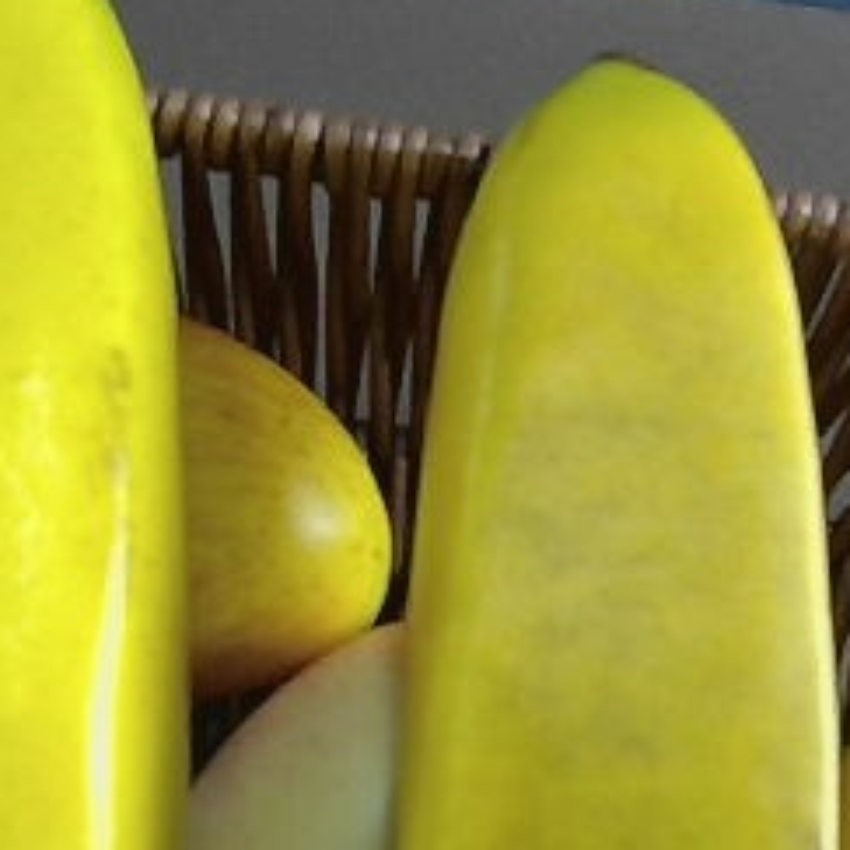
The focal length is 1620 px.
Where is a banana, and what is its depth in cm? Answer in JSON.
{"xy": [617, 785], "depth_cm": 12.8}
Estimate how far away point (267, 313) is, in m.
0.222
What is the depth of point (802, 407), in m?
0.141
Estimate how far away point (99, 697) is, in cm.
14.6
